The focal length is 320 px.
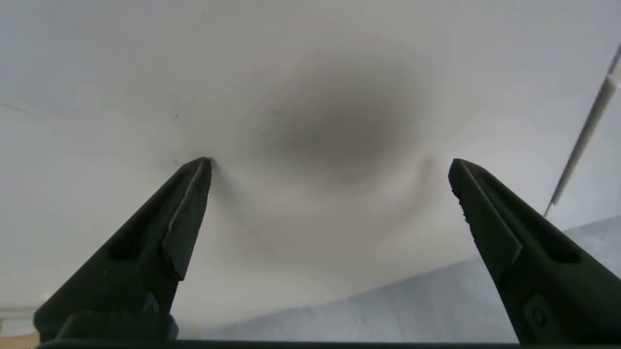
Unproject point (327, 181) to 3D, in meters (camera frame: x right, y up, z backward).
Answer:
(0.009, -0.004, -0.165)

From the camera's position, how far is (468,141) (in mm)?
154

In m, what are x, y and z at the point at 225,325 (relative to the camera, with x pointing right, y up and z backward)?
(-0.116, -0.208, -0.438)

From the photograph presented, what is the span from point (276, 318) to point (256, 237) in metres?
0.481

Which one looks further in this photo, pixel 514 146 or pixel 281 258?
pixel 281 258

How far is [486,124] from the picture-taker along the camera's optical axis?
145mm

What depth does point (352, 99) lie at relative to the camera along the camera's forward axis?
118 mm

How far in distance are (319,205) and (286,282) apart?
0.154m

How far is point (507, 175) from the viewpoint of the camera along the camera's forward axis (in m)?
0.193

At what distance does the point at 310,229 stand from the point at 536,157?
140 mm

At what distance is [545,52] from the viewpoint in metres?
0.113

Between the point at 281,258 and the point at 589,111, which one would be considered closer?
the point at 589,111

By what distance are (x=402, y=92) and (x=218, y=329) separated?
1.482 feet

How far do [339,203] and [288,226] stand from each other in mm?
37

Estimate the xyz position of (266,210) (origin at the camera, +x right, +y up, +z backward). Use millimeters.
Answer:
(-24, -20, -179)

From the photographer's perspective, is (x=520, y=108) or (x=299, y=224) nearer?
(x=520, y=108)

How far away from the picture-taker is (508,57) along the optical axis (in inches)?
4.47

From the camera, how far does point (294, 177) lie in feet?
0.512

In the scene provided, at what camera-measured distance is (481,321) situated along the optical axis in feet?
1.883

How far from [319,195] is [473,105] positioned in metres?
0.087

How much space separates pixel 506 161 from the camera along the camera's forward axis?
178mm
